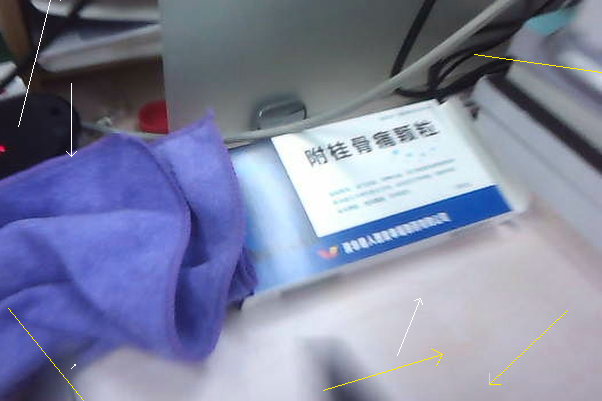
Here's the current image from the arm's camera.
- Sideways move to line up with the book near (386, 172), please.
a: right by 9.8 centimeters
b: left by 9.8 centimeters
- a
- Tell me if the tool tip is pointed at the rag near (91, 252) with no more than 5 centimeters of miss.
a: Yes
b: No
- b
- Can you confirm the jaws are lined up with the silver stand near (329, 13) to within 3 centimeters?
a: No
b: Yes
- a
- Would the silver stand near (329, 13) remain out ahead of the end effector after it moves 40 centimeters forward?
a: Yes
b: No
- b
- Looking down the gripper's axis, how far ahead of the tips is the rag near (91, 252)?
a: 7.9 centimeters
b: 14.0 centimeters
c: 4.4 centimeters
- b
